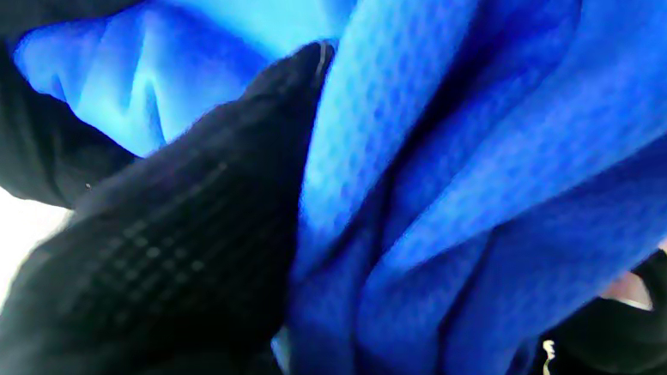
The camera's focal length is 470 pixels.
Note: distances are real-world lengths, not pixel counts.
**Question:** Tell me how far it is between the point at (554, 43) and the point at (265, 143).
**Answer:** approx 42 millimetres

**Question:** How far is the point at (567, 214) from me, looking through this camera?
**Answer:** 66 millimetres.

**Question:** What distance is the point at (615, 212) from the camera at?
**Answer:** Looks like 64 millimetres.

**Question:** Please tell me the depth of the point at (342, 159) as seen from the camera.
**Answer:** Maybe 65 millimetres.

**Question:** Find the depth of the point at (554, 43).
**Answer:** Around 61 millimetres.

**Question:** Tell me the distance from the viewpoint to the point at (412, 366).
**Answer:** 75 millimetres, roughly.

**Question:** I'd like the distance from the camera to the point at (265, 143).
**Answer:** The depth is 70 millimetres.

